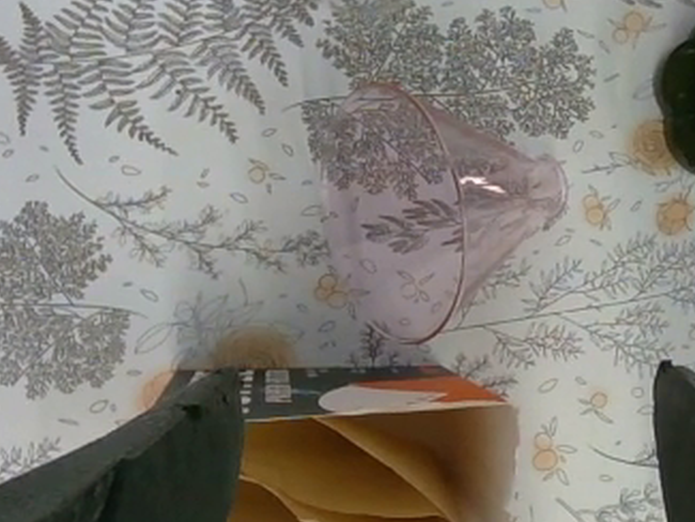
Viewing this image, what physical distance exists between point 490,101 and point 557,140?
4.0 centimetres

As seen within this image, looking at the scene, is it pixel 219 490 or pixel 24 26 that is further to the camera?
pixel 24 26

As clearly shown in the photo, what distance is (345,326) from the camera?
1.381 ft

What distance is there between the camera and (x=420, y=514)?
0.307 meters

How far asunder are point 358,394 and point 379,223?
111 millimetres

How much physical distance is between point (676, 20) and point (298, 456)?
1.006ft

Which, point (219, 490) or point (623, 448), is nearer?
point (219, 490)

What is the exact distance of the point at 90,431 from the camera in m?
0.410

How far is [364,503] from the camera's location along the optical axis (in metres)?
0.313

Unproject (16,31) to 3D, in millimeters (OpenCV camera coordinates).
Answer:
(-152, -106, 412)

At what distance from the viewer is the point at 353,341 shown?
16.57 inches

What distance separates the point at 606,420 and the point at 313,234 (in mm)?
182

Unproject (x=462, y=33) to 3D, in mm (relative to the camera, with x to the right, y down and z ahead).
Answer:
(60, -117, 429)

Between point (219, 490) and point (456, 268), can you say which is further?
point (456, 268)

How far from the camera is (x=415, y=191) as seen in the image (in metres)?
0.424

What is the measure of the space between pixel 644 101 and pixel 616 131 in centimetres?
2.3

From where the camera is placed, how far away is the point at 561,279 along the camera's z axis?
430mm

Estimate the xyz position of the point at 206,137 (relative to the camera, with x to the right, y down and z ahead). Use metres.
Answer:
(-0.067, -0.059, 0.418)

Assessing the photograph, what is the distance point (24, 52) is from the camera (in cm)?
41.2

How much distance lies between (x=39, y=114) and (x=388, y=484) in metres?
0.240

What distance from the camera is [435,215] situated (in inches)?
16.72
